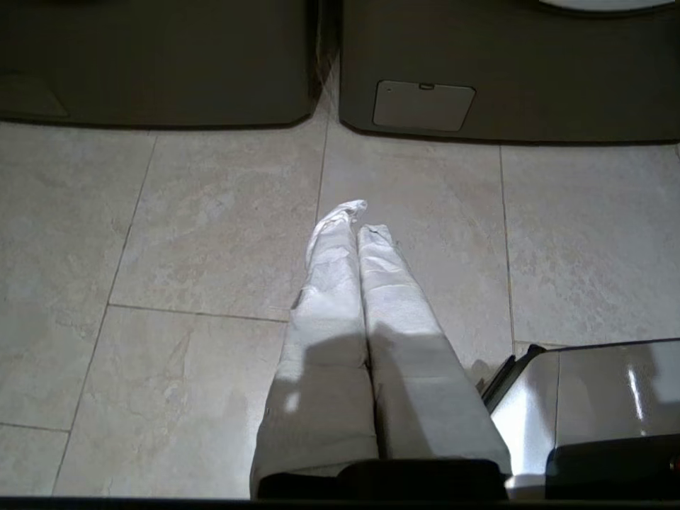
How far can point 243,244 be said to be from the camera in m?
0.853

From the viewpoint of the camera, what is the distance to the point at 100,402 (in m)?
0.737

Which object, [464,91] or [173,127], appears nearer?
[464,91]

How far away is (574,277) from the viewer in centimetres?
83.8

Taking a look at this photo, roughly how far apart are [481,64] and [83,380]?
0.845 metres

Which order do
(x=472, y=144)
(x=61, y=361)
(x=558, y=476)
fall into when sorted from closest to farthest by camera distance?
(x=558, y=476)
(x=61, y=361)
(x=472, y=144)

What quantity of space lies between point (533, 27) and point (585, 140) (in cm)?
32.4

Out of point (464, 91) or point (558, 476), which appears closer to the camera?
point (558, 476)

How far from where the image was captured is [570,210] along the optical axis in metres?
0.895

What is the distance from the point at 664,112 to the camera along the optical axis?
0.861 metres

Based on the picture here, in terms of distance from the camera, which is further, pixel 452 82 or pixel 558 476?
pixel 452 82

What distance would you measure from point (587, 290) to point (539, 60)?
0.396 m

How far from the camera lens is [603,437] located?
0.482 m

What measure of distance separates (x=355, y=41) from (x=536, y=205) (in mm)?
452

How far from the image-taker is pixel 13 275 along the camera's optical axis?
82.2cm

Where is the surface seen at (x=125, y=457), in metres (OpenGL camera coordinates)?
(-0.345, -0.322, -0.705)

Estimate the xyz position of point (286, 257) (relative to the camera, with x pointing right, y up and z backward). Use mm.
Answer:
(-103, -4, -845)

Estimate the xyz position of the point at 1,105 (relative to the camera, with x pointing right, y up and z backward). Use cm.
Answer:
(-68.8, 30.3, -88.5)

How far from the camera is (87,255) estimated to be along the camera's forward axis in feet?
2.757

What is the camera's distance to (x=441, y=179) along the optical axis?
0.917 meters

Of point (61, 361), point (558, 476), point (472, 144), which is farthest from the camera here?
point (472, 144)

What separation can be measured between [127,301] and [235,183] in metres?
0.304

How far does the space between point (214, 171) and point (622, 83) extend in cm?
74.1
